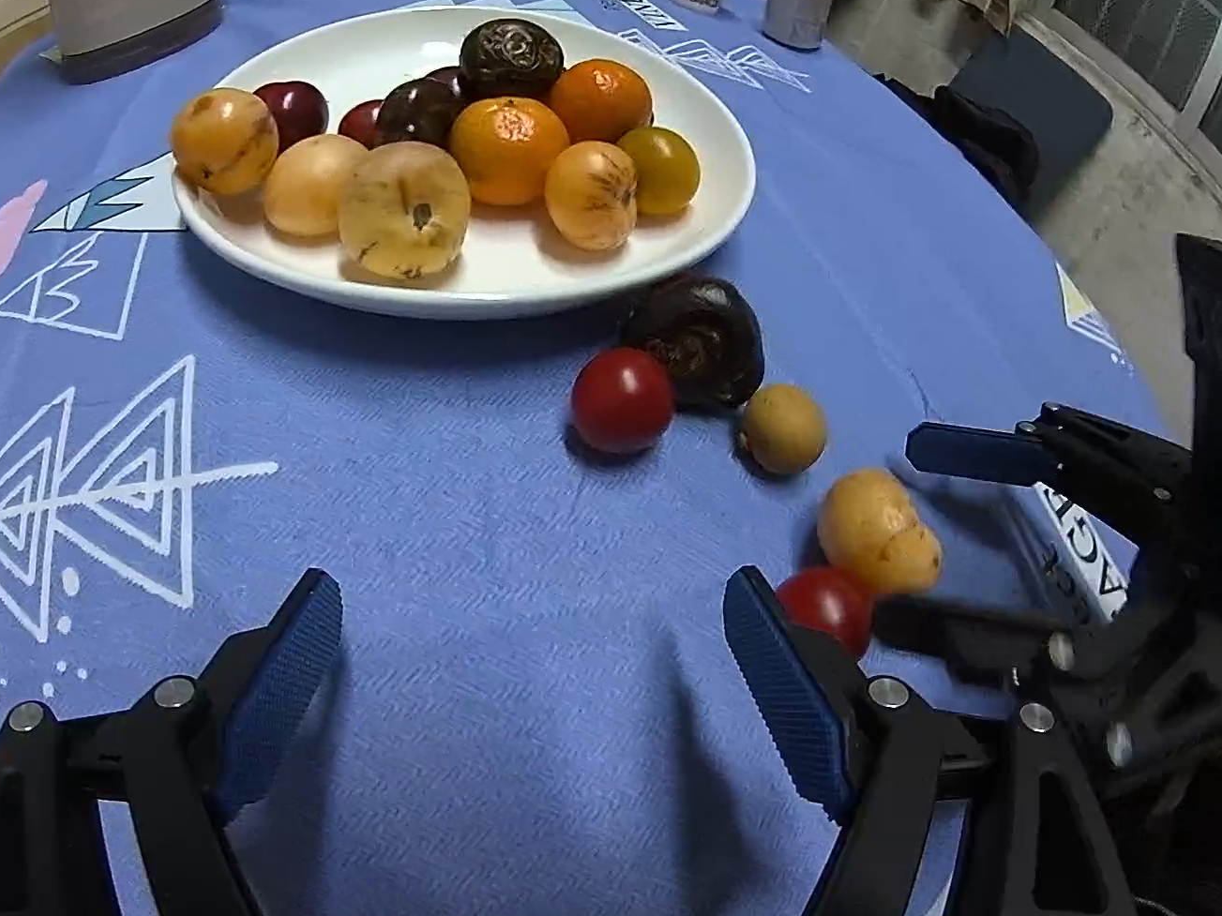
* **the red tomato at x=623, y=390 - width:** 1 in
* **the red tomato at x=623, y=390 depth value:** 6 in
